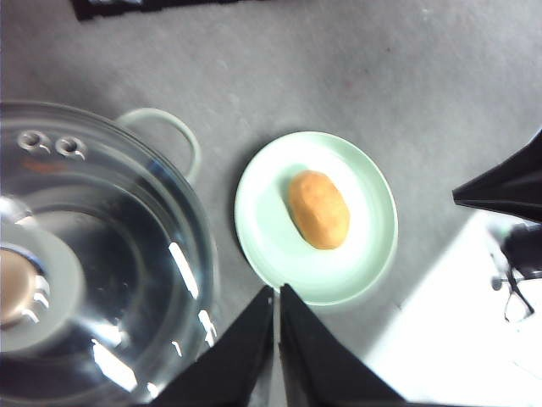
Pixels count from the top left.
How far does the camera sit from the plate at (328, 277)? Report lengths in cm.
It's about 46.2 centimeters away.
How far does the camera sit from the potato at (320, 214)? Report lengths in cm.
It's about 41.9 centimeters away.
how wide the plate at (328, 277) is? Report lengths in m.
Around 0.206 meters, I'd say.
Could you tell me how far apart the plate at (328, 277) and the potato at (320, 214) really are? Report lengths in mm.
Somewhere around 90 millimeters.
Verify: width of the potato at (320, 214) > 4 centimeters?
Yes
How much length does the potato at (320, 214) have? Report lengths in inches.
I make the potato at (320, 214) about 3.7 inches.
